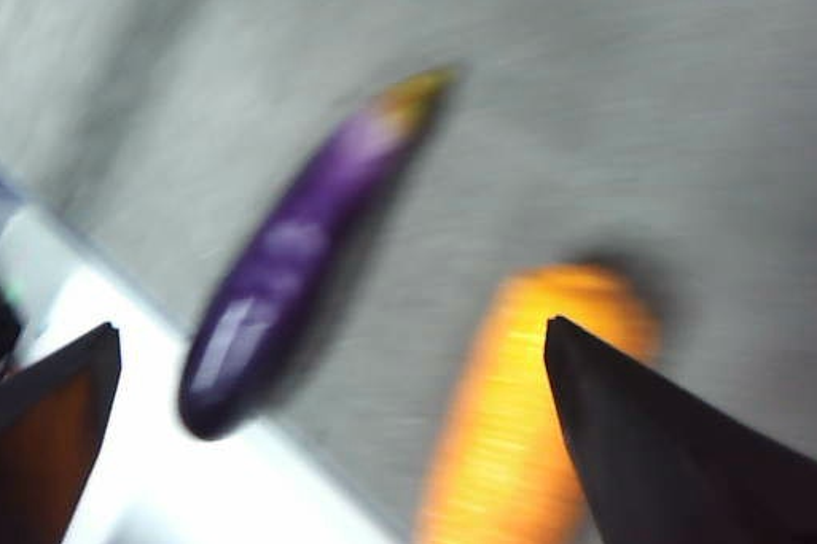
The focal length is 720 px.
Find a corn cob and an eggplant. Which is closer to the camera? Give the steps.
Corn cob: pixel (527, 412), depth ≈ 23.4 cm
Eggplant: pixel (297, 252), depth ≈ 30.6 cm
Comparison: 23.4 < 30.6
Closer to the camera: corn cob
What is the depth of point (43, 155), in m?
0.483
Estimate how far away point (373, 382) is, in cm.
31.8
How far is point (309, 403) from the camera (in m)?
0.335
